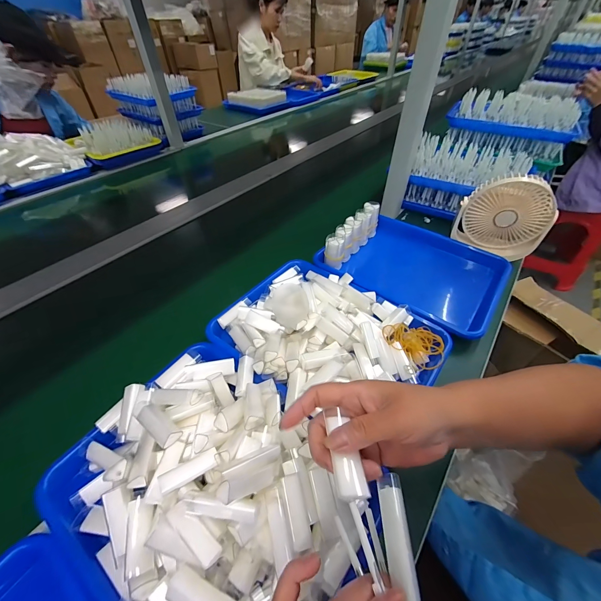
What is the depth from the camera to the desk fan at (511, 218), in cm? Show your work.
Edge pixels: (455, 218), (557, 218)
Physical size across the line of sight ≈ 20.2 cm
Size in the image = 557 - 455 = 102 px
Focal length ≈ 280 px
Distance from the camera = focal length · physical size / size in the image = 280 · 20.2 / 102 = 55.5 cm
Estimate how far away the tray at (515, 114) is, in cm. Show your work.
Edge pixels: (449, 111), (578, 126)
Physical size across the line of sight ≈ 36.2 cm
Size in the image = √((578 - 449)² + (126 - 111)²) = 130 px
Distance from the camera = focal length · physical size / size in the image = 280 · 36.2 / 130 = 78.0 cm
